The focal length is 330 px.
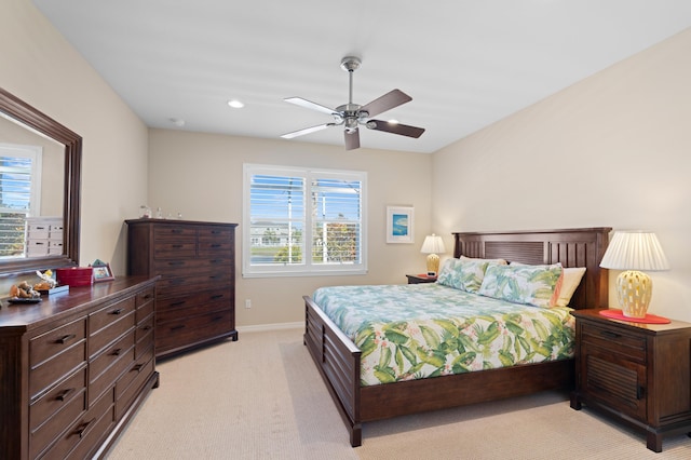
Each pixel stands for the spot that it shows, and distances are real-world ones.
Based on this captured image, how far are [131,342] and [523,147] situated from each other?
426 cm

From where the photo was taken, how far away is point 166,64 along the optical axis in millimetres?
2801

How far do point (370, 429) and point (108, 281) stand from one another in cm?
231

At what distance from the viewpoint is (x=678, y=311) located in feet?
7.95

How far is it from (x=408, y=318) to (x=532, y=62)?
2.37m

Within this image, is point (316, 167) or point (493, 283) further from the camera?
point (316, 167)

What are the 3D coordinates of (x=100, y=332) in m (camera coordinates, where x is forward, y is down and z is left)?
(1.92, 0.60, 1.43)

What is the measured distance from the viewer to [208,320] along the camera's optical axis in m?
3.96

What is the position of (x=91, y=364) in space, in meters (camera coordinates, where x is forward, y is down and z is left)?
(1.82, 0.74, 1.41)

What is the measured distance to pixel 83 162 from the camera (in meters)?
2.72

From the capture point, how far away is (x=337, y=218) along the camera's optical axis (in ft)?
17.1

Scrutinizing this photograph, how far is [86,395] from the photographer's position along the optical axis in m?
1.78

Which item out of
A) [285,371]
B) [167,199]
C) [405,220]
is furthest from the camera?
[405,220]

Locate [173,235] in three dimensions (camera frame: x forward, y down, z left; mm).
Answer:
(3619, 65, 1898)

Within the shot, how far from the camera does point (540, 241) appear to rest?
11.6 feet

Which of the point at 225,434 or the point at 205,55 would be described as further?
the point at 205,55

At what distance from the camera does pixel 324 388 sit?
294cm

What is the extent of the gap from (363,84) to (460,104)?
1.19 meters

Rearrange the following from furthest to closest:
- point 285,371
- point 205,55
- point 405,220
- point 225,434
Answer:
1. point 405,220
2. point 285,371
3. point 205,55
4. point 225,434

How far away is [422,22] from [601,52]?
1570 millimetres

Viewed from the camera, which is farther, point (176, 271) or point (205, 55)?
point (176, 271)

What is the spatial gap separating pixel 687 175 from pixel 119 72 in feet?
15.2

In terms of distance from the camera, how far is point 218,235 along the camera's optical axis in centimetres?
404
